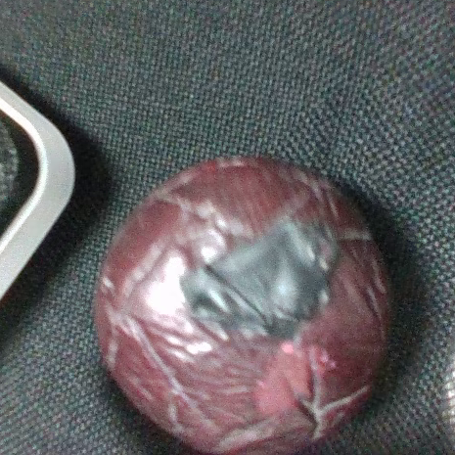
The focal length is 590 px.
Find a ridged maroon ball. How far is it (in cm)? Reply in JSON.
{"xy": [242, 297], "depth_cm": 9.5}
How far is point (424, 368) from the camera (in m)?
0.14
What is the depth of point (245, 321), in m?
0.10
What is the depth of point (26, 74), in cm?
15.2
